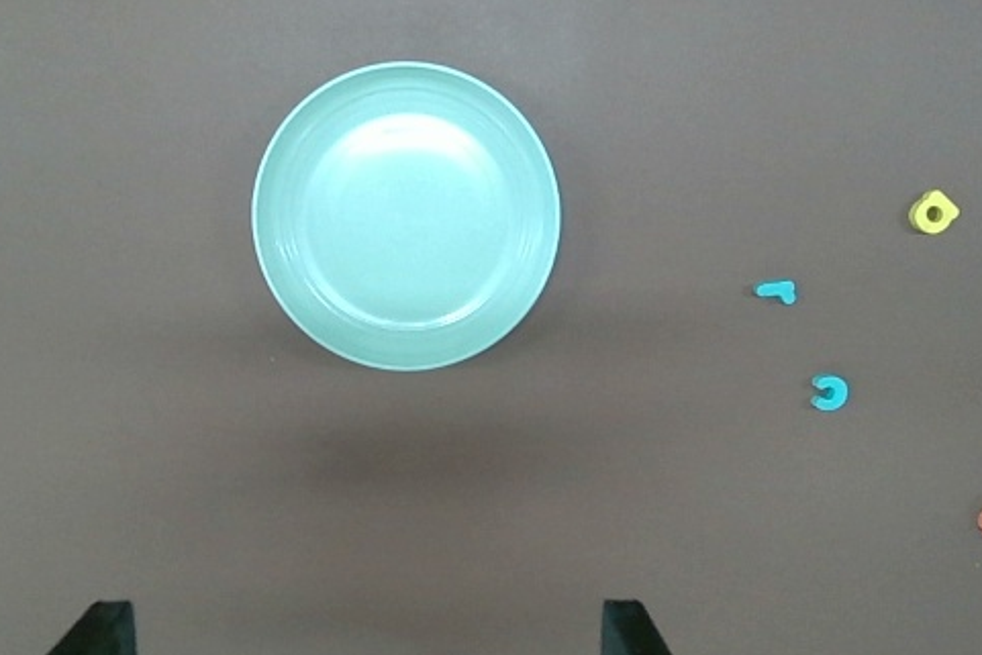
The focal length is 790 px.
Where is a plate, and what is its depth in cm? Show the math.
Position in the image: (407, 196)
Edges: (407, 62), (407, 370)
Span in the image = 370 - 62 = 308 px
True span ~ 19.8 cm
Distance = focal length * true span / span in the image = 790 * 19.8 / 308 = 50.8 cm
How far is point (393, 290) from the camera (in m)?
0.535
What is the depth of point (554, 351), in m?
0.547
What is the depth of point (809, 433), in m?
0.554
